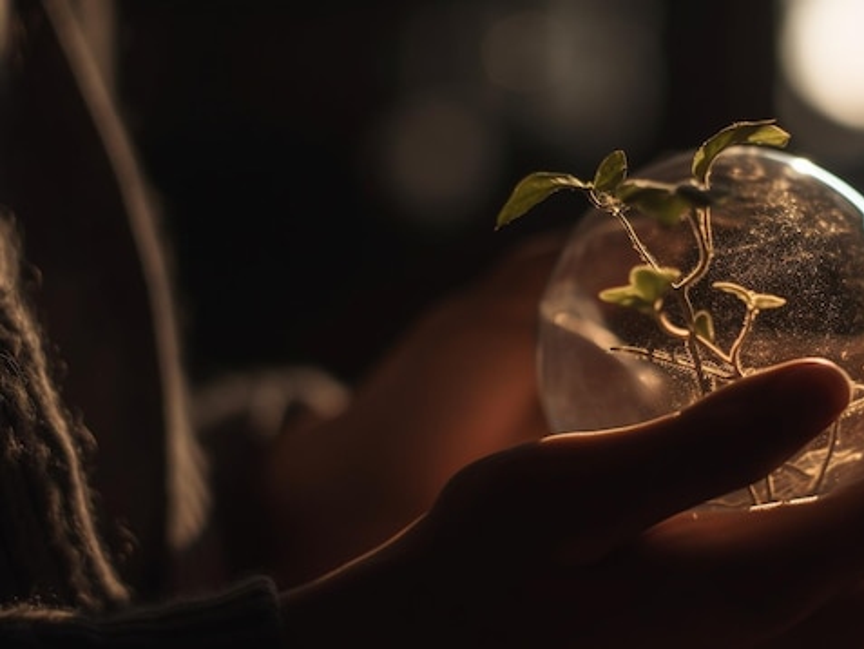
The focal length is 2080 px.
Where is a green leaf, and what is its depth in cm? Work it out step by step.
Location: (738, 138)
Edge pixels: (694, 160), (779, 127)
Size in the image = √((779 − 694)² + (160 − 127)²) = 91 px
Physical size ≈ 2.2 cm
Distance from the camera = focal length × physical size / size in the image = 2080 × 2.2 / 91 = 50.3 cm
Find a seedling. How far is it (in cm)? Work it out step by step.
Location: (681, 283)
Edge pixels: (602, 160), (830, 464)
Size in the image = √((830 − 602)² + (464 − 160)²) = 380 px
Physical size ≈ 9.2 cm
Distance from the camera = focal length × physical size / size in the image = 2080 × 9.2 / 380 = 50.4 cm
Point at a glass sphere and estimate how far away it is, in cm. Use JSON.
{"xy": [745, 312], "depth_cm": 50.5}
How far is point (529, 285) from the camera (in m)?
0.708
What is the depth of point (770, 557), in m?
0.462
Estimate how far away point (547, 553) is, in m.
0.460
